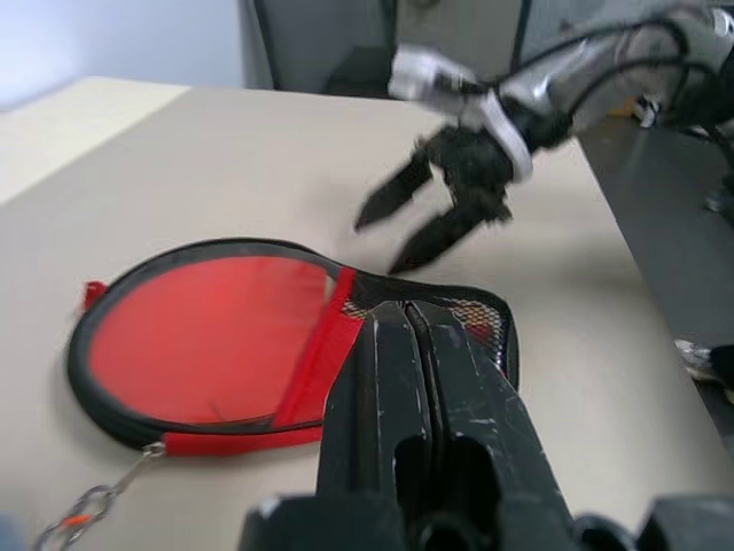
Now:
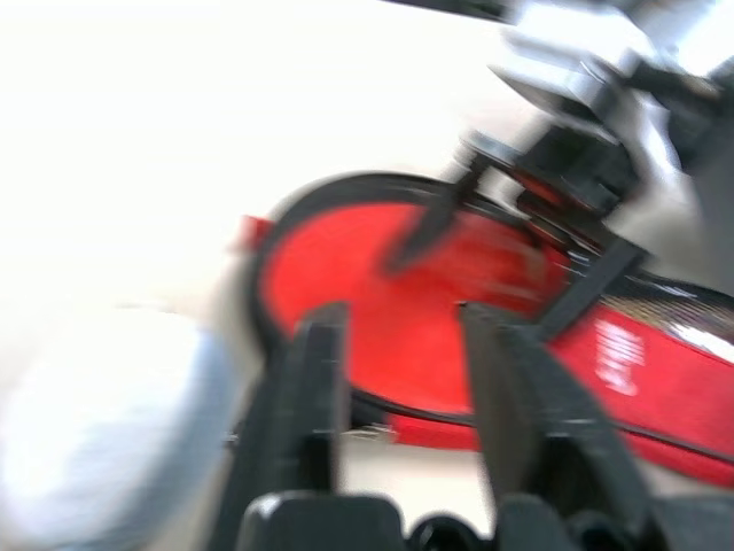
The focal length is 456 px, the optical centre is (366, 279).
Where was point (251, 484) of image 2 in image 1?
on the gripper
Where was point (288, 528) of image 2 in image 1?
on the gripper
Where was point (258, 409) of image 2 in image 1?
on the gripper
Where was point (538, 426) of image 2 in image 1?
on the gripper
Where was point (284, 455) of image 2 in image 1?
on the gripper
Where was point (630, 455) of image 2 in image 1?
on the gripper
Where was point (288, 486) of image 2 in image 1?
on the gripper
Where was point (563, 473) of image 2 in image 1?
on the gripper
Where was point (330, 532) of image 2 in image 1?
on the gripper
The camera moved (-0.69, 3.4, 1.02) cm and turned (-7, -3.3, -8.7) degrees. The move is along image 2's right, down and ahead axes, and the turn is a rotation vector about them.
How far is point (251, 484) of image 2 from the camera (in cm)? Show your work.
In image 1: it moves with the camera, so can't triangulate
Depth ≈ 5.8 cm
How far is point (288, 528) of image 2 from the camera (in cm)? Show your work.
In image 1: it moves with the camera, so can't triangulate
Depth ≈ 4.8 cm
